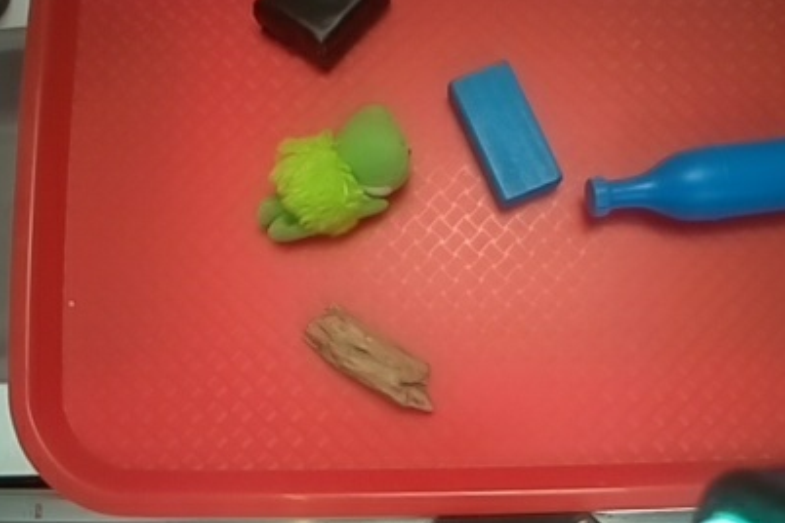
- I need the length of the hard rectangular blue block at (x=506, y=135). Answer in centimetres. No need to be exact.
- About 6cm, I think.
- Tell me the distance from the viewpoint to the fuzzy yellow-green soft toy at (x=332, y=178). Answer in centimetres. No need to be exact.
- Its depth is about 26cm.
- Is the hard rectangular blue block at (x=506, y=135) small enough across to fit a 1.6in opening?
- Yep.
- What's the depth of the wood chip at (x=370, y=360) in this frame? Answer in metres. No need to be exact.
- Looks like 0.27m.
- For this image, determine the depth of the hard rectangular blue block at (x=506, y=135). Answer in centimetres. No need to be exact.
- It's roughly 28cm from the lens.
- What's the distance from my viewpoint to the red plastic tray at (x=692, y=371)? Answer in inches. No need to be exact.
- 11in from the camera.
